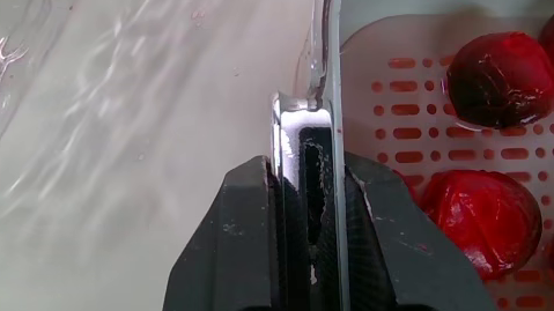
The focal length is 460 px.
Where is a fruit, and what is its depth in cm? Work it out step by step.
Location: (482, 209)
Edges: (450, 171), (527, 259)
Apparent span = √((527 − 450)² + (259 − 171)²) = 117 px
Real span ≈ 2.9 cm
Distance from the camera = focal length × real span ÷ apparent span = 460 × 2.9 ÷ 117 = 11.4 cm
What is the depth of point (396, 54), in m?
0.147
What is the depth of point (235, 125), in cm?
16.0
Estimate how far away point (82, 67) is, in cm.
15.8
